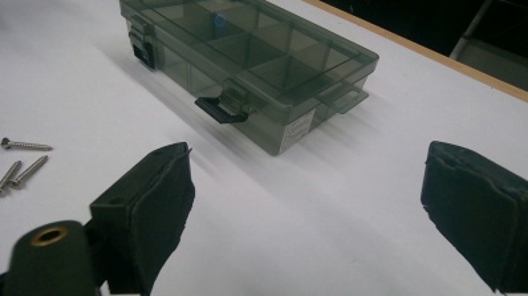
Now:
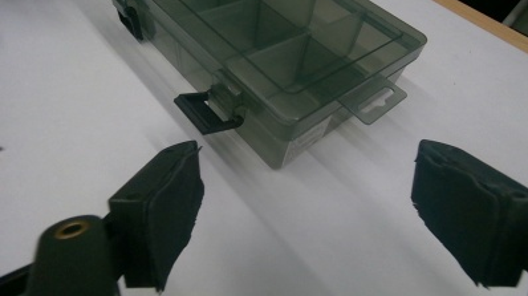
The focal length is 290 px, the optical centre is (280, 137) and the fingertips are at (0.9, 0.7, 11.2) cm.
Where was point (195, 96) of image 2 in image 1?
[210, 99]
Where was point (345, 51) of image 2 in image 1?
[319, 65]
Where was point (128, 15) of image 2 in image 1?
[145, 48]
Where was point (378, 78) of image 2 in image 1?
[346, 84]
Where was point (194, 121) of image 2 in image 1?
[212, 114]
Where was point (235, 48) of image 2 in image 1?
[239, 64]
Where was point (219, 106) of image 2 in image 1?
[228, 107]
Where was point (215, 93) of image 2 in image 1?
[225, 97]
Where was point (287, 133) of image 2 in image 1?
[284, 118]
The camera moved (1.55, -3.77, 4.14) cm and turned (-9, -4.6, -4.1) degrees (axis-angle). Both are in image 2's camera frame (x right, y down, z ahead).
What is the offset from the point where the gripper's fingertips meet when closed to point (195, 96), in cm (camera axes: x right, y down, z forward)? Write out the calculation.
Same point in image 1: (210, 99)
Lens distortion: small
With the camera's turn undone = (210, 99) rotated by (9, 4.6, 4.1) degrees = (237, 48)
Disparity in y = 48 - 96 = -48 px
Pixels from centre = 48 - 137 = -89 px
Depth = (focal length * move down - pixels from centre * move ahead) / disparity = (290 * (-3.77) - (-89) * 4.14) / (-48) = (-1093.3 - (-368.46)) / (-48) = -724.84 / (-48) = 15.1 cm
Right of the camera = (x - centre x) * depth / focal length = (195 - 280) * 15.1 / 290 = -4.4 cm
Down from the camera = (y - centre y) * depth / focal length = (96 - 137) * 15.1 / 290 = -2.1 cm
From the fingertips = (right, down, depth) - fingertips = (-4.4, -2.1, 15.1) - (0.9, 0.7, 11.2) = (-5.3, -2.8, 3.9) cm
Between the fingers? no
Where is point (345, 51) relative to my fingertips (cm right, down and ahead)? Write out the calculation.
Same point in image 1: (319, 65)
Lens distortion: small
With the camera's turn undone = (319, 65) rotated by (9, 4.6, 4.1) degrees = (353, 17)
Disparity in y = 17 - 51 = -34 px
Pixels from centre = 17 - 137 = -120 px
Depth = (focal length * move down - pixels from centre * move ahead) / disparity = (290 * (-3.77) - (-120) * 4.14) / (-34) = (-1093.3 - (-496.8)) / (-34) = -596.5 / (-34) = 17.5 cm
Right of the camera = (x - centre x) * depth / focal length = (345 - 280) * 17.5 / 290 = 3.9 cm
Down from the camera = (y - centre y) * depth / focal length = (51 - 137) * 17.5 / 290 = -5.2 cm
From the fingertips = (right, down, depth) - fingertips = (3.9, -5.2, 17.5) - (0.9, 0.7, 11.2) = (3.0, -5.9, 6.3) cm
Between the fingers? no
